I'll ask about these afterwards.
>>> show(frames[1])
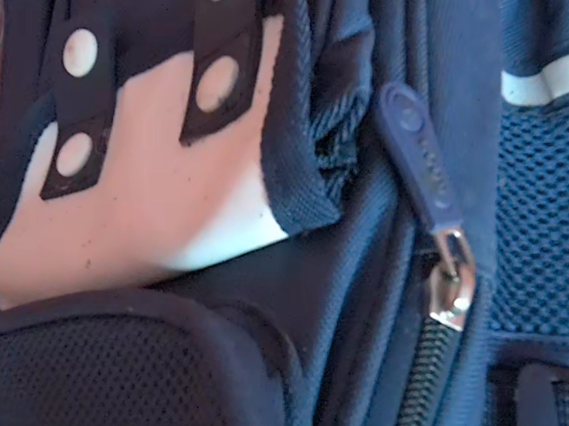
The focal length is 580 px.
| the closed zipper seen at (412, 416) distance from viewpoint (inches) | 4 |
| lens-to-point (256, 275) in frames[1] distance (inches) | 4 |
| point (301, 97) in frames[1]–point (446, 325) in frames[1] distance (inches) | 2 |
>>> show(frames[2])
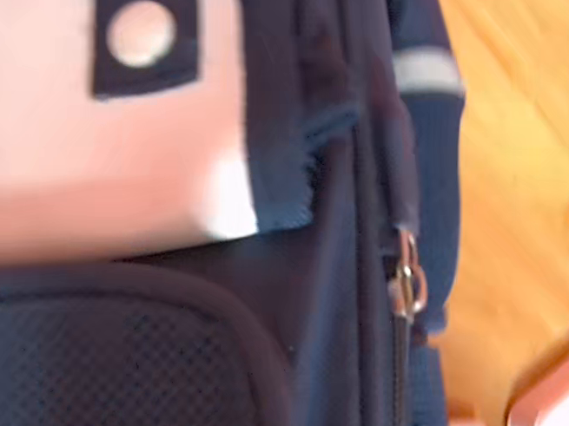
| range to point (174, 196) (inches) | 4 |
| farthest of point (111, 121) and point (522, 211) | point (522, 211) |
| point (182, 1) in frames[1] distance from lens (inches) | 6 |
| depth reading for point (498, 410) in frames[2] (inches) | 17 |
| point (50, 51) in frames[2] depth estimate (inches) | 5 |
